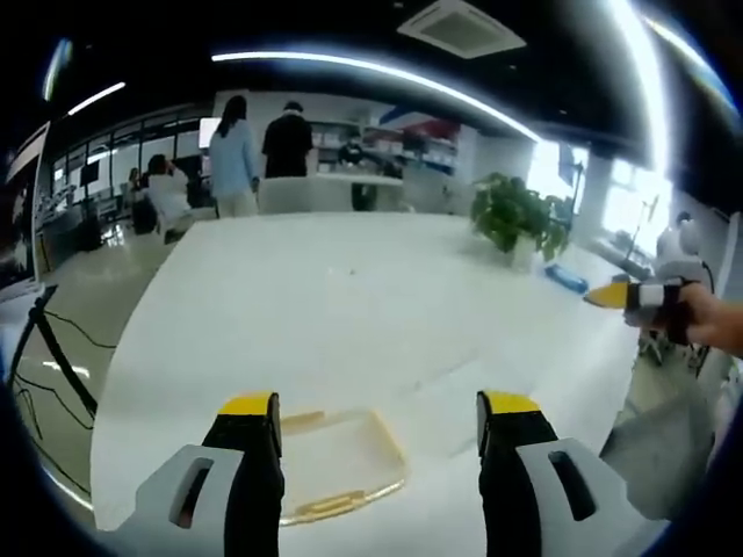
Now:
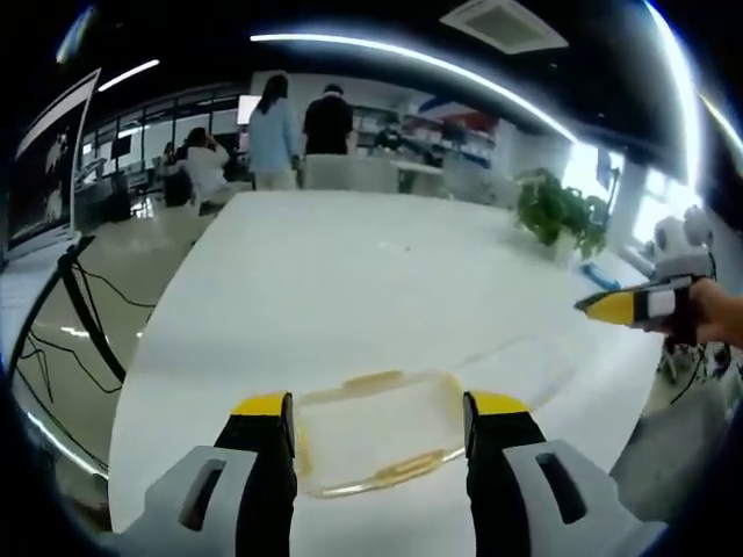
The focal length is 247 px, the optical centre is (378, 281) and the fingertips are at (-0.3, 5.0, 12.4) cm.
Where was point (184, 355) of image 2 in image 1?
[147, 392]
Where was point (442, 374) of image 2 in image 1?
[370, 411]
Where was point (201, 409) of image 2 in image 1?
[171, 441]
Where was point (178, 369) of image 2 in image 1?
[144, 407]
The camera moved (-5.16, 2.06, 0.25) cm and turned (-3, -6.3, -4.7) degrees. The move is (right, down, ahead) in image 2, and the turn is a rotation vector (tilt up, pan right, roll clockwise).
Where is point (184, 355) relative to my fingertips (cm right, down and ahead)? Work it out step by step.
Same point in image 1: (147, 392)
Lens distortion: too large to triangulate
Estimated depth ≈ 22.5 cm
Right of the camera ≈ -24.1 cm
Down from the camera ≈ 9.2 cm
Offset = (right, down, depth) - fingertips = (-24.1, 9.2, 22.5) - (-0.3, 5.0, 12.4) = (-23.8, 4.2, 10.1) cm
If I closed now, would that point be between the fingertips? no
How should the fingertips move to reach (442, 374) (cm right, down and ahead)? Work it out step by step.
Same point in image 1: (370, 411)
Lens distortion: too large to triangulate
Estimated depth ≈ 27.2 cm
Right of the camera ≈ 7.7 cm
Down from the camera ≈ 11.1 cm
Offset = (right, down, depth) - fingertips = (7.7, 11.1, 27.2) - (-0.3, 5.0, 12.4) = (8.0, 6.1, 14.8) cm
If I closed now, would that point be between the fingertips? no
